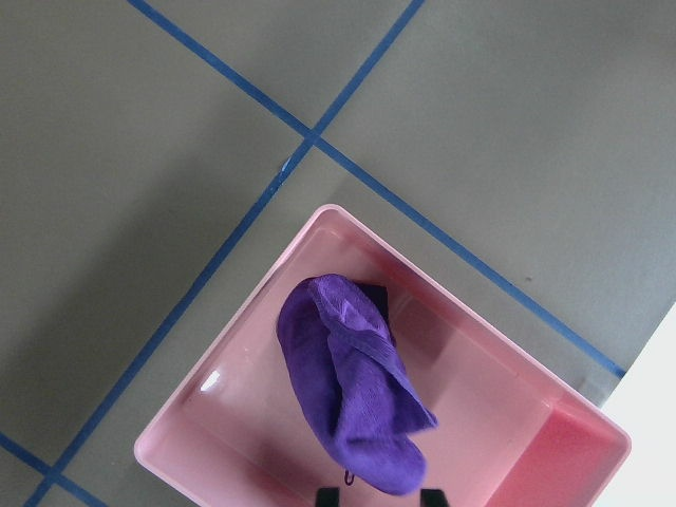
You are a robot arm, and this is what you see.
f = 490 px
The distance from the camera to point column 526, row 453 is 48.4 cm.
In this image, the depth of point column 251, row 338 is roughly 46.5 cm.
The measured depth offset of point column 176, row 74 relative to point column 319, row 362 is 8.9 cm.
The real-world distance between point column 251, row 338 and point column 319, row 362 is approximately 11.4 cm.
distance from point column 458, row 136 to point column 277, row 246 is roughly 21.0 cm
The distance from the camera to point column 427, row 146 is 48.4 cm.
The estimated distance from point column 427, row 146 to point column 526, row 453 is 32.0 cm.
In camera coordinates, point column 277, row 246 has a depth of 47.1 cm.
